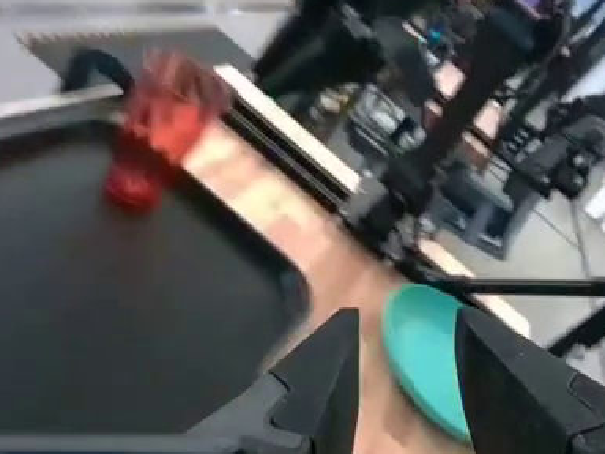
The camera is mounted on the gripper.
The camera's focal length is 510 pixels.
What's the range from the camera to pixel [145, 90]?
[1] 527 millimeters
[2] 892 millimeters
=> [1]
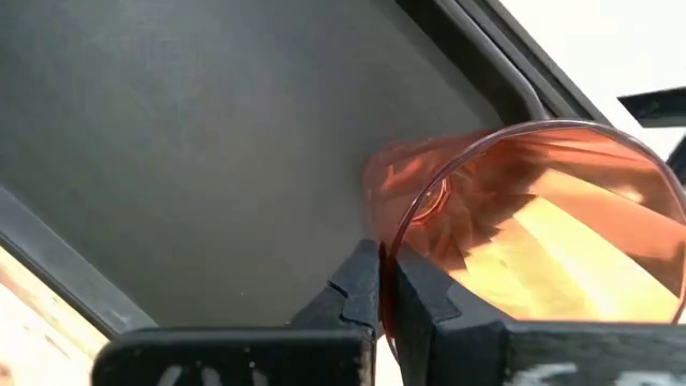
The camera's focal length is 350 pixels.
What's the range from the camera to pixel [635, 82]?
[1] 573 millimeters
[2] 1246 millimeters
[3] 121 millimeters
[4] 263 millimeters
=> [4]
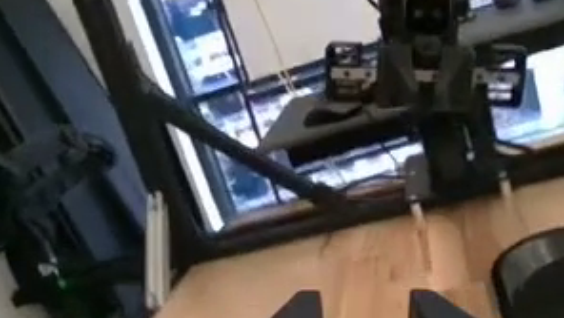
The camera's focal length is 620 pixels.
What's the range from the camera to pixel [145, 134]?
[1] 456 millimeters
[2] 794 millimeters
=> [2]
